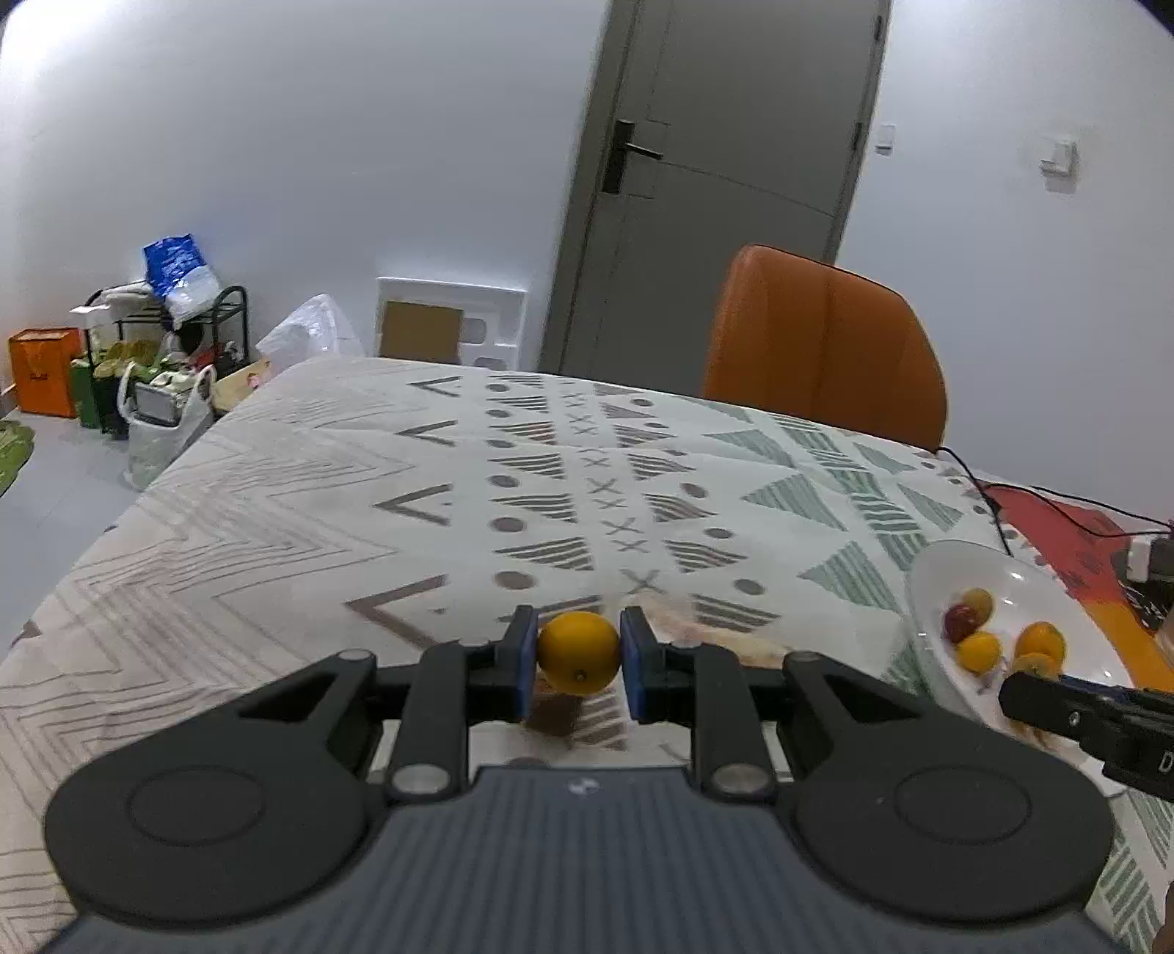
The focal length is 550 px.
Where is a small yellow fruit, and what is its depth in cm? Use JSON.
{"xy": [980, 650], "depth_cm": 23.5}
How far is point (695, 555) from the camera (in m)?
0.295
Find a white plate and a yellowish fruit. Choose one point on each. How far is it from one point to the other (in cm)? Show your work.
White plate: pixel (947, 568), depth ≈ 28.7 cm
Yellowish fruit: pixel (577, 643), depth ≈ 12.5 cm
Difference across the image ≈ 23.3 cm
Depth difference = 28.7 - 12.5 = 16.2 cm
Straight-line distance = sqrt(difference across the image^2 + depth difference^2) = sqrt(23.3^2 + 16.2^2) = 28.4 cm
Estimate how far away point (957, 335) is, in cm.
104.5
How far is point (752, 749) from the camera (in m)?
0.065
